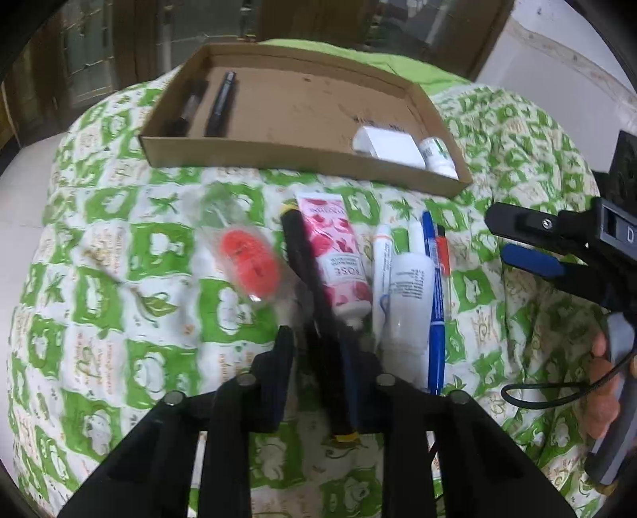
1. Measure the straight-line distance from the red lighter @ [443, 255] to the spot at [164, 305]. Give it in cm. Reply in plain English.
The distance from the red lighter @ [443, 255] to the spot at [164, 305] is 19.3 centimeters.
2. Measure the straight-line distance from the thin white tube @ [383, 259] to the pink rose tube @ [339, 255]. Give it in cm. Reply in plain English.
The distance from the thin white tube @ [383, 259] to the pink rose tube @ [339, 255] is 3.1 centimeters.
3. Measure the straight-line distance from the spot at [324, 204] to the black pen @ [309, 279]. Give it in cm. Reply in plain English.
The distance from the spot at [324, 204] to the black pen @ [309, 279] is 6.5 centimeters.
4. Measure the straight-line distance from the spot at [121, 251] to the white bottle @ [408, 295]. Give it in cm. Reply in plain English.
The distance from the spot at [121, 251] to the white bottle @ [408, 295] is 17.3 centimeters.
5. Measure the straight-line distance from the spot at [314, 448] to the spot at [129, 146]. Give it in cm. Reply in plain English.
The distance from the spot at [314, 448] to the spot at [129, 146] is 26.3 centimeters.
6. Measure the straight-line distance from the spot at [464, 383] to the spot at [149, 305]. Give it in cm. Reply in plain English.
The distance from the spot at [464, 383] to the spot at [149, 305] is 20.5 centimeters.
